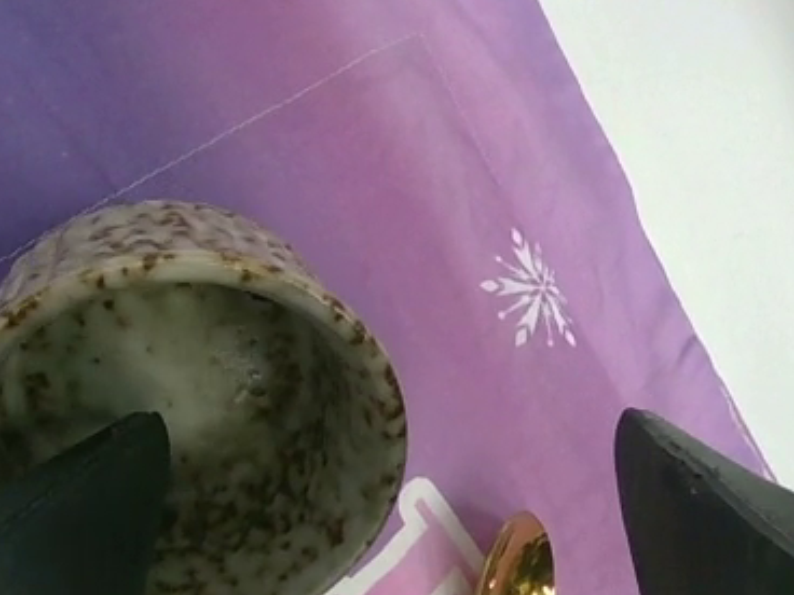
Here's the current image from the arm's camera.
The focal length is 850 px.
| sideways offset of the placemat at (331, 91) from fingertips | left: 14 mm |
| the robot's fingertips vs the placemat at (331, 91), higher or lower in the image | lower |
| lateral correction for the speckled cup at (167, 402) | left |
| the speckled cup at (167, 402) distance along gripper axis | 6 mm |
